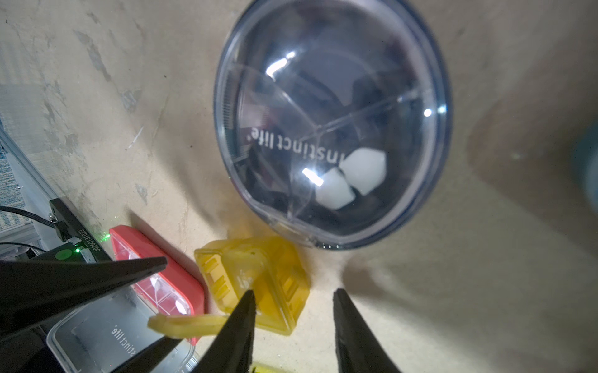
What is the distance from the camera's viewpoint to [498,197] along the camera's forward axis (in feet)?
0.203

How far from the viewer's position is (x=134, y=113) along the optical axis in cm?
14.1

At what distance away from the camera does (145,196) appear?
173 mm

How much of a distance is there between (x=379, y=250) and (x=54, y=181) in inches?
17.26

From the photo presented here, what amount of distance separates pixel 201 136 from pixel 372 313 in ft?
0.399

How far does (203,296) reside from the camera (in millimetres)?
171

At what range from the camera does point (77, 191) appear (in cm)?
26.1

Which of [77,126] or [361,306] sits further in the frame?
[77,126]

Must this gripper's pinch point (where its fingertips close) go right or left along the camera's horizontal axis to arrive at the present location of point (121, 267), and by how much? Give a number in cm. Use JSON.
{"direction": "left", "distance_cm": 9.3}

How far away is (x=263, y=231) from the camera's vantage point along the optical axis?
116mm

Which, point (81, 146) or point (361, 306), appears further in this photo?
point (81, 146)

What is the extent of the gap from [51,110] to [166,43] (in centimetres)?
21.2

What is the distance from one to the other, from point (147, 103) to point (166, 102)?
2.0cm

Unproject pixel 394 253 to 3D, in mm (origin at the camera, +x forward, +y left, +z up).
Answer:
(84, -39, -26)

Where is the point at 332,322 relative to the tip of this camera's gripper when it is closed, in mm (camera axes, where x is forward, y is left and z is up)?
(19, -19, -19)

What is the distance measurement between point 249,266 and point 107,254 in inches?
12.60

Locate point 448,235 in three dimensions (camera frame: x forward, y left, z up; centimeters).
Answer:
(7.2, -5.2, -1.6)

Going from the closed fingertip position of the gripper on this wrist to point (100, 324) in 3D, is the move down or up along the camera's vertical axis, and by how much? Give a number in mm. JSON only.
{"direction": "down", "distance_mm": 69}

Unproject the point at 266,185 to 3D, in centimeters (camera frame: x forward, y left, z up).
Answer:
(8.0, 1.1, 0.0)

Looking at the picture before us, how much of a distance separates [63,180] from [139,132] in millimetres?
239

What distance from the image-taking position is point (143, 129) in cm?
14.2

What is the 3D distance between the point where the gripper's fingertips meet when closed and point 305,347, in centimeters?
6.1

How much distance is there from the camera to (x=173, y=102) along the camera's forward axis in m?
0.118

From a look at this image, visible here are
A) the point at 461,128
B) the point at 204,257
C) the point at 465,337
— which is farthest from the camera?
the point at 204,257

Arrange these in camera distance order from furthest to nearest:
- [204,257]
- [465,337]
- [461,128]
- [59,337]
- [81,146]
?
[81,146], [59,337], [204,257], [465,337], [461,128]

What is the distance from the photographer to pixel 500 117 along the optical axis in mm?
56

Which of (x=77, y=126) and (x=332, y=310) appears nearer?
(x=332, y=310)
